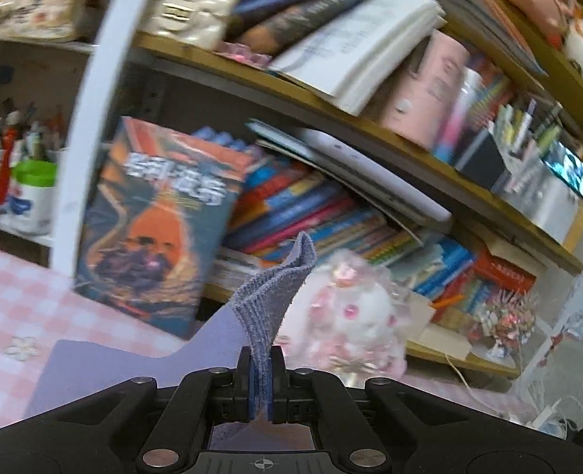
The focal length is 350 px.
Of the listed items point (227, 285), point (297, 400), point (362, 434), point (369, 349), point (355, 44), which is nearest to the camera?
point (362, 434)

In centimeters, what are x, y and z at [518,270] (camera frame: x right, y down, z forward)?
(47.4, 5.8, 62.6)

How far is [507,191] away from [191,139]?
443mm

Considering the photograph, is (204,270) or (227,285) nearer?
(204,270)

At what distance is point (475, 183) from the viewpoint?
1.501 ft

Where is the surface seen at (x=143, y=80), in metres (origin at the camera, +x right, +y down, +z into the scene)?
(-0.239, -0.266, 0.512)

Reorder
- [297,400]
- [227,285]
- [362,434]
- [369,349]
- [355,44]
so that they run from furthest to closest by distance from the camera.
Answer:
[227,285] → [369,349] → [355,44] → [297,400] → [362,434]

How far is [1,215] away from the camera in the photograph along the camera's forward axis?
1.441ft

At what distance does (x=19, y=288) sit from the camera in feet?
1.107

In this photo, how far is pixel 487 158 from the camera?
0.443 m

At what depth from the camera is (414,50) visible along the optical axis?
1.282 feet

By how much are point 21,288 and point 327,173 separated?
17.56 inches

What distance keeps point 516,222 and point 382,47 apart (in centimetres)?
35.7

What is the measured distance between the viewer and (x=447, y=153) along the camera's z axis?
0.460 meters

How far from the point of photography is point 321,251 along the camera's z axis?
0.534 metres

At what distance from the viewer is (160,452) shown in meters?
0.056

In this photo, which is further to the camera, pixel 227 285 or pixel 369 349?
pixel 227 285

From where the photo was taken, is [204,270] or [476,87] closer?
[204,270]

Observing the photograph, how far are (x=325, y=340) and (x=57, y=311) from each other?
1.043 ft

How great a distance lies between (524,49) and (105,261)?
0.648 meters

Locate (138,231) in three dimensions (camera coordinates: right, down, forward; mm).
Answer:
(-177, -9, 384)

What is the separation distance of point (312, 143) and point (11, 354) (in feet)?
1.375

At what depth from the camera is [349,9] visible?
41.9 cm
